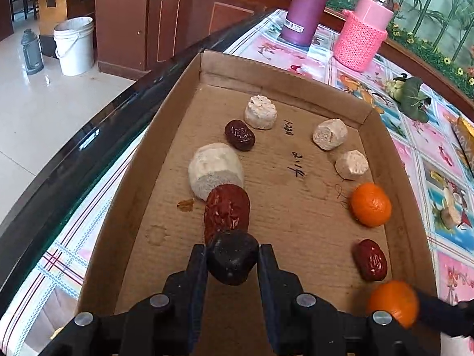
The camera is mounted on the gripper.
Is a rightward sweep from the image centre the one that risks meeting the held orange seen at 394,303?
yes
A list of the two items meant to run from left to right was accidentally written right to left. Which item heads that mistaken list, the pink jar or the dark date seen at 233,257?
the pink jar
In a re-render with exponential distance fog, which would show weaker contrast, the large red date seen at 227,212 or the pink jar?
the pink jar
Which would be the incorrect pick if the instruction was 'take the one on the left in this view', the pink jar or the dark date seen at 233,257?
the pink jar
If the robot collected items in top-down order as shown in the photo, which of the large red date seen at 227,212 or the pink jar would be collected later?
the large red date
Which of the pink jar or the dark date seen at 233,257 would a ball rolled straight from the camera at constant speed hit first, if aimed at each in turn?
the dark date
